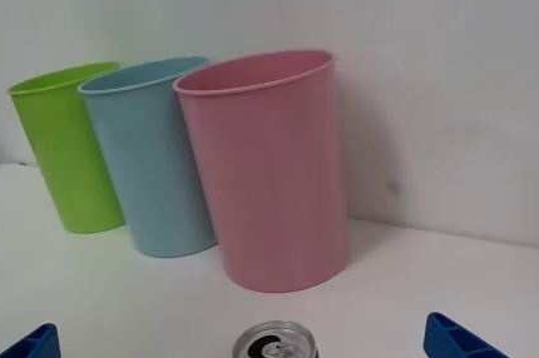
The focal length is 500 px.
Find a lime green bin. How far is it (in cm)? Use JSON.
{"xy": [53, 117], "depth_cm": 65.3}
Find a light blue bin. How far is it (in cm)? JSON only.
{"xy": [143, 135], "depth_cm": 55.2}
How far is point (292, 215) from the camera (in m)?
0.48
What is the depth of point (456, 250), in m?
0.53
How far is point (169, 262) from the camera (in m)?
0.62
